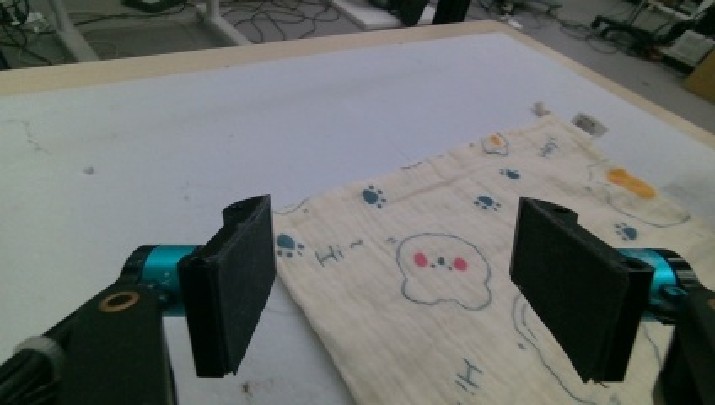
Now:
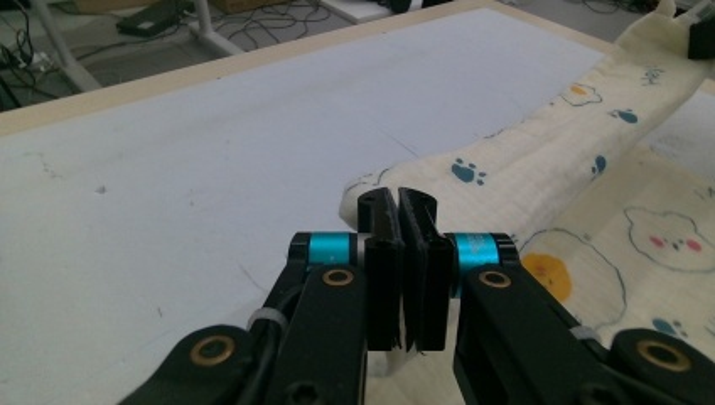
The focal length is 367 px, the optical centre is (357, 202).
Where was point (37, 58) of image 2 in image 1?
[32, 17]
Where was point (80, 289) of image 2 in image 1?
[52, 278]
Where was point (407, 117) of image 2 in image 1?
[417, 133]
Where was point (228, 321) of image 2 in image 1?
hidden
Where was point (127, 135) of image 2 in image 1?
[123, 115]
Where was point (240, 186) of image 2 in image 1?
[239, 184]
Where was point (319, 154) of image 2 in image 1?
[325, 160]
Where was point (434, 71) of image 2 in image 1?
[447, 89]
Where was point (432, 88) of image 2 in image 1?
[444, 106]
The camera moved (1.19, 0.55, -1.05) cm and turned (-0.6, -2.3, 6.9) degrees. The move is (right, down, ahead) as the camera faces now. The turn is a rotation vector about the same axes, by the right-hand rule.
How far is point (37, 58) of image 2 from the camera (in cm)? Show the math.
Same point in image 1: (32, 17)
Lens distortion: small
Corrected for the turn = (32, 17) rotated by (0.6, 2.3, -6.9) degrees = (37, 57)
Disparity in y = 57 - 58 = -1 px, too small to triangulate
Depth by eye ≈ 154.9 cm
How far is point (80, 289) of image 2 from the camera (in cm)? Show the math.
Same point in image 1: (52, 278)
Lens distortion: small
Corrected for the turn = (52, 278) rotated by (0.6, 2.3, -6.9) degrees = (87, 306)
Disparity in y = 306 - 289 = 17 px
Pixels from centre = 306 - 202 = 104 px
Depth = (focal length × move down - pixels from centre × move ahead) / disparity = (367 × 0.55 - 104 × (-1.05)) / 17 = (201.85 - (-109.2)) / 17 = 311.05 / 17 = 18.3 cm
